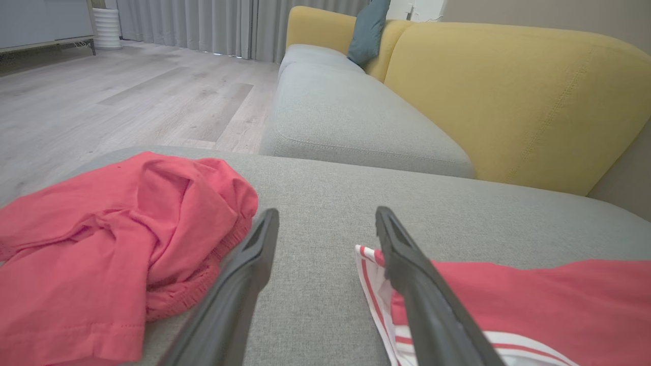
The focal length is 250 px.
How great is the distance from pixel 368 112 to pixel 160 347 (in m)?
0.684

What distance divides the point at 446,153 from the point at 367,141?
0.216 meters

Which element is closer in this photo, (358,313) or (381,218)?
(381,218)

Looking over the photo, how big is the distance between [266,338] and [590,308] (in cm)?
27.0

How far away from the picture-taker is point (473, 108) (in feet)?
2.416

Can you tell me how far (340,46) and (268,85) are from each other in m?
0.859

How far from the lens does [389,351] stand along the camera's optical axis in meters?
0.167

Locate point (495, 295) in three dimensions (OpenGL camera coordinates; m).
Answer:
(0.129, -0.077, -0.185)

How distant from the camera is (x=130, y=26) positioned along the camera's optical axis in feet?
9.454

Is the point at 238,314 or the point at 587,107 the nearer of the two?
the point at 238,314

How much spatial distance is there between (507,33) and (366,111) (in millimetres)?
456

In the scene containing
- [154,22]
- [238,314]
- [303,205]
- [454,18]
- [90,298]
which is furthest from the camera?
[154,22]

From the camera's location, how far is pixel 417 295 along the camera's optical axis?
69 millimetres

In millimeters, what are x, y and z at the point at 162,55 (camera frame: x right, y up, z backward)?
(-1726, 1474, -2557)

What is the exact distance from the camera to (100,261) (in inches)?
5.78

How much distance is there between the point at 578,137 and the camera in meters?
0.540

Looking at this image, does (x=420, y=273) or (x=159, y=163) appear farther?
(x=159, y=163)

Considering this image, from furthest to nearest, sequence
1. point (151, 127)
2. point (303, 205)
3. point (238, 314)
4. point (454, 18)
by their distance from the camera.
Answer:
point (454, 18)
point (151, 127)
point (303, 205)
point (238, 314)

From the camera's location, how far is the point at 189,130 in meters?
1.239

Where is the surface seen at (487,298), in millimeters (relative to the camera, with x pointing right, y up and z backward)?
(122, -79, -184)

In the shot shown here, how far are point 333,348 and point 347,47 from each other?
278.3cm

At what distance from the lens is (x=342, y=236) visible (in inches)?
10.10

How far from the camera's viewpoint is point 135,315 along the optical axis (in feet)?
0.456
